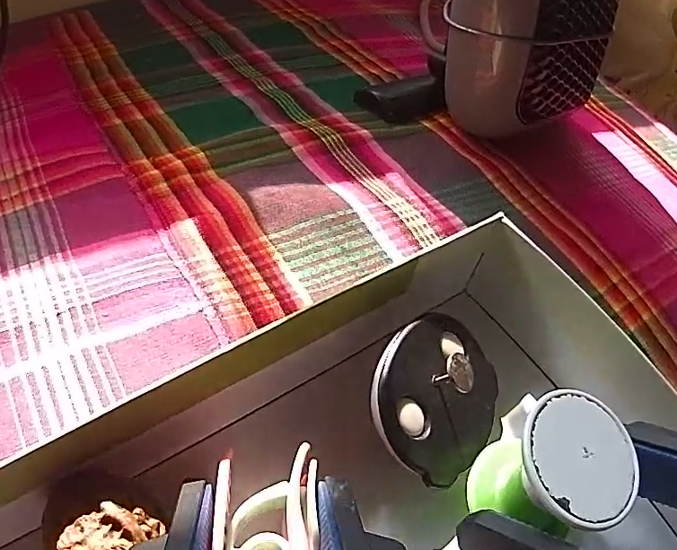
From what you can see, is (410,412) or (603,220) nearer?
(410,412)

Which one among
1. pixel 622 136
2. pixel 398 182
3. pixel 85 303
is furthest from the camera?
pixel 622 136

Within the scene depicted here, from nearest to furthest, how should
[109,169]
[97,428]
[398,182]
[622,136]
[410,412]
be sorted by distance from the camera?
1. [97,428]
2. [410,412]
3. [109,169]
4. [398,182]
5. [622,136]

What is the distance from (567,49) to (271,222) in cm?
16.8

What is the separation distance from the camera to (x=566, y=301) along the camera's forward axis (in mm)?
157

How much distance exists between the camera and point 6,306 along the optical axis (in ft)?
0.510

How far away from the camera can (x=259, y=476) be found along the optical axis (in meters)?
0.133

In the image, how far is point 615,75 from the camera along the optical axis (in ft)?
2.023

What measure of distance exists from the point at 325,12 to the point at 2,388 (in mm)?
329

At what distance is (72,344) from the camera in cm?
15.1

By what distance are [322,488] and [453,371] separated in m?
0.050

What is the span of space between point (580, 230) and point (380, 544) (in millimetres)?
188

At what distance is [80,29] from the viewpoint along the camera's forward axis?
306 mm

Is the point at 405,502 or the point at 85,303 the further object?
the point at 85,303

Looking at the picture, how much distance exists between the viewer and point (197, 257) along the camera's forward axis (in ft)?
0.601

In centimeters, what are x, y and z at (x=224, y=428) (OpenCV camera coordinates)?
(-2.9, 4.0, 13.8)

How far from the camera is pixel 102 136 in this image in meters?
0.225

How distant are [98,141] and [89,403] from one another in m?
0.132

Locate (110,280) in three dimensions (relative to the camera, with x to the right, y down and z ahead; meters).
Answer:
(-0.074, 0.001, 0.170)

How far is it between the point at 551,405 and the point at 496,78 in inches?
6.61

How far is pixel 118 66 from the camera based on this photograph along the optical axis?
10.75 inches

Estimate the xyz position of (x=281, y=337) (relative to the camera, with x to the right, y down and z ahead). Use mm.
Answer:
(-13, 15, 129)
